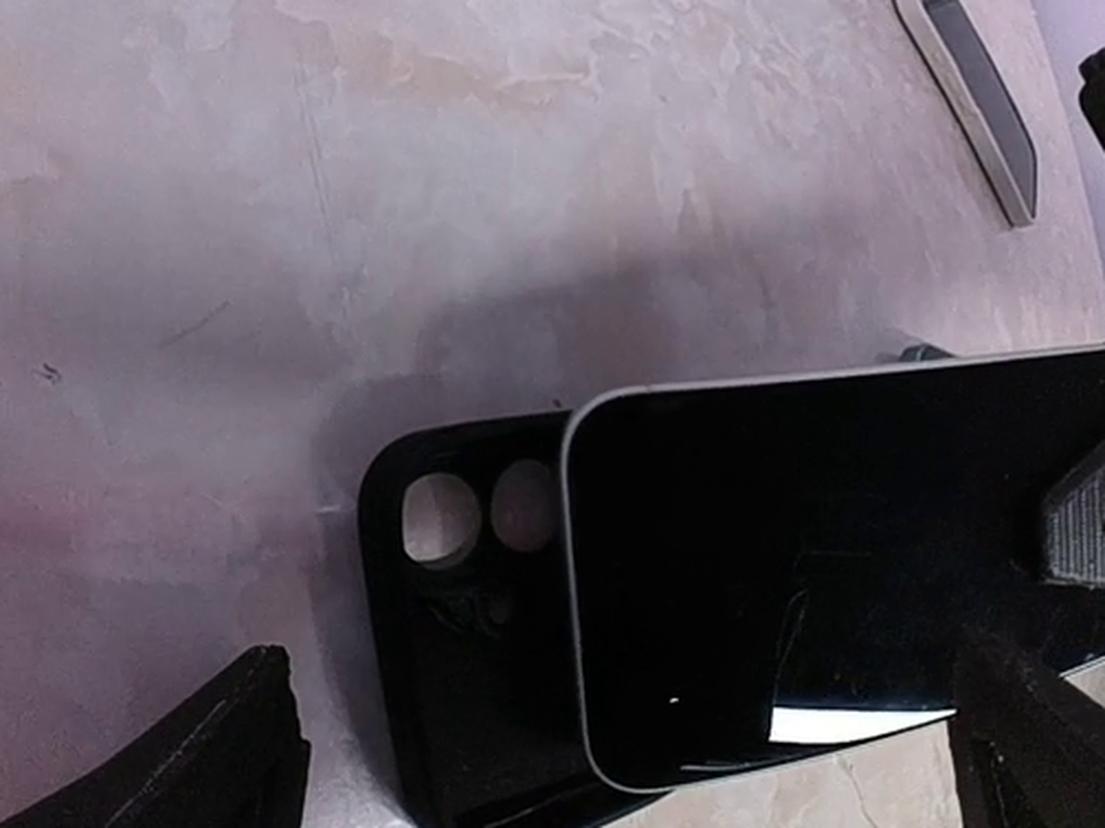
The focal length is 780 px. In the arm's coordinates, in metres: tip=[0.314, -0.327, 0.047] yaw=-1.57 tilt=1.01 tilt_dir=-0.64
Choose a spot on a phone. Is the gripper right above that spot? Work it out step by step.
Phone: pixel (936, 20)
Spot straight below the gripper: (475, 661)
Error right in the image: about 0.228 m
Error up in the image: about 0.244 m
Image right, in the arm's axes = (cos(yaw), sin(yaw)) = (cos(-1.57), sin(-1.57)) = (0.001, -1.000)
Image up, in the arm's axes = (-sin(yaw), cos(yaw)) = (1.000, 0.001)
Move = error right * image right + error up * image up = 0.228 * (0.001, -1.000) + 0.244 * (1.000, 0.001) = (0.244, -0.228) m
Target = tip + move = (0.314, -0.327) + (0.244, -0.228) = (0.558, -0.555) m
Length of the move = sqrt(0.244^2 + (-0.228)^2) = 0.334 m
Lined up (within 0.02 m)? 0.334 >= 0.02, so no
